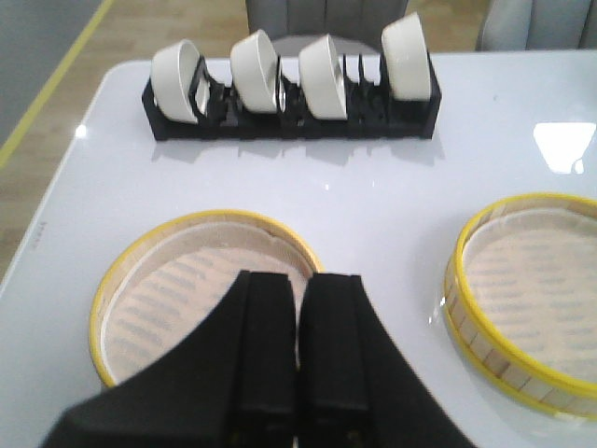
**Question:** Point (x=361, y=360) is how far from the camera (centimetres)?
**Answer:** 8.3 cm

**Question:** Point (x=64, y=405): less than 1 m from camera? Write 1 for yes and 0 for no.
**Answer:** 1

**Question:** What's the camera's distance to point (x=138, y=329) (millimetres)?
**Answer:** 456 mm

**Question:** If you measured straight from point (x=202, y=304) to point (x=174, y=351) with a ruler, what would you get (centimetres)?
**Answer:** 40.9 cm

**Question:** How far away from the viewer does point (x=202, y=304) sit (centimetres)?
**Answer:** 47.3 cm

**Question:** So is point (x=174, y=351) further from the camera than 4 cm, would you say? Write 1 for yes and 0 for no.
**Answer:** 1

